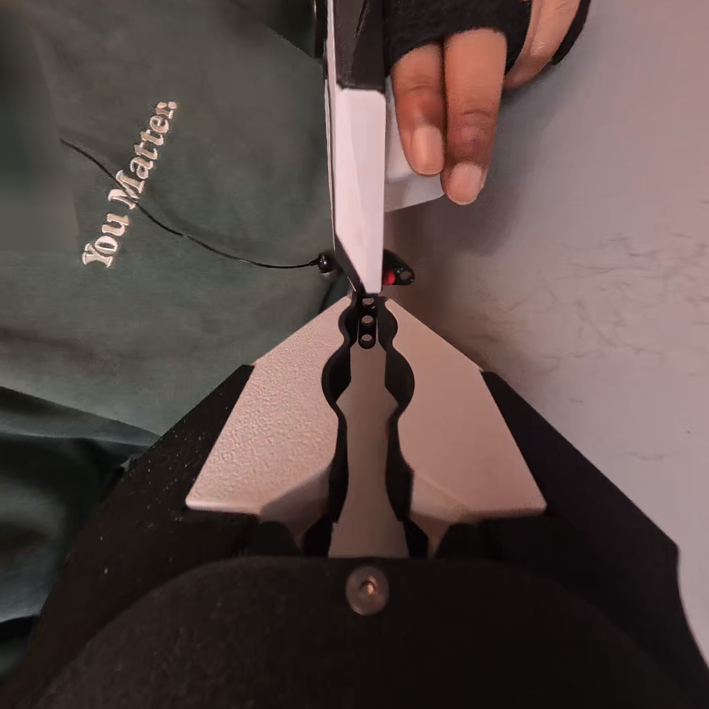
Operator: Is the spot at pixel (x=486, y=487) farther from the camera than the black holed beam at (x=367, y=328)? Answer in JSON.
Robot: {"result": false}
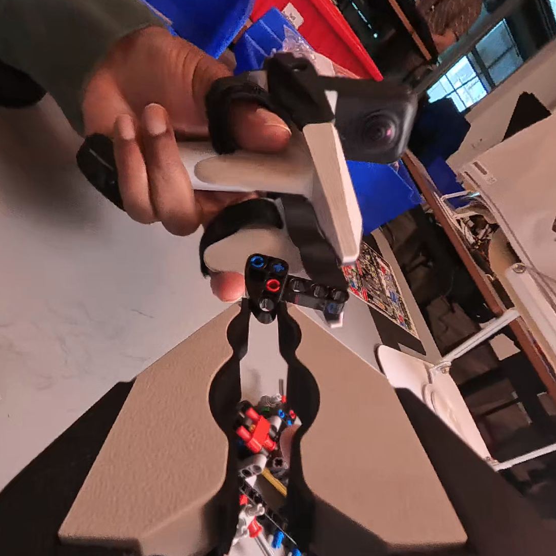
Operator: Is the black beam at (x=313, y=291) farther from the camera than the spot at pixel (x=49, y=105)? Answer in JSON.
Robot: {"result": false}
